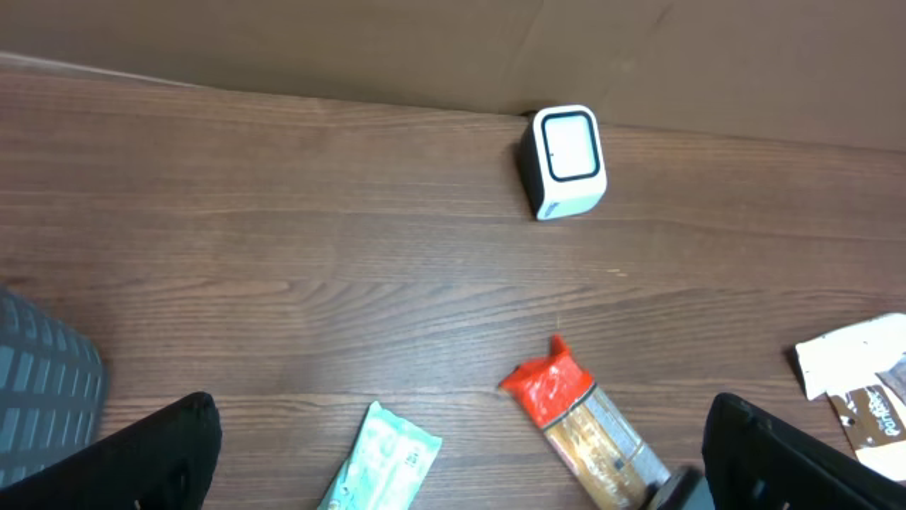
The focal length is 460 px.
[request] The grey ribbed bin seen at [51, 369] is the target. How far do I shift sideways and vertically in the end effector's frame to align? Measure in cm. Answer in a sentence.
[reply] It's 30.4 cm to the left and 15.4 cm down in the gripper's frame.
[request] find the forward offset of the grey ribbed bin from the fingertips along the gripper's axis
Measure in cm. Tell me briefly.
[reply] Still 19.8 cm.
